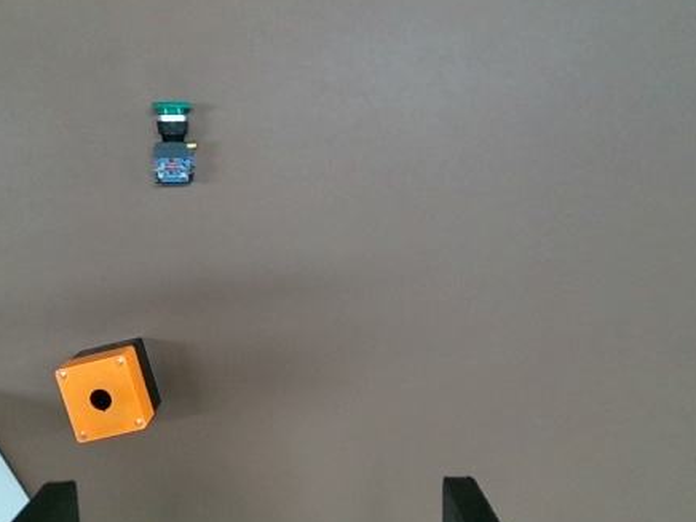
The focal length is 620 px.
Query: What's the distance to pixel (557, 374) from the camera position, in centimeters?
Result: 66.4
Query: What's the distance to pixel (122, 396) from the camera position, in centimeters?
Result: 58.3
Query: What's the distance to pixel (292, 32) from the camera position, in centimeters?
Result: 59.3
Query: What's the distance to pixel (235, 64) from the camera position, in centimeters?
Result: 59.6
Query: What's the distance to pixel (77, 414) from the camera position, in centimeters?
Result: 58.6
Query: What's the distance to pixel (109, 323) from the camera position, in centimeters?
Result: 63.4
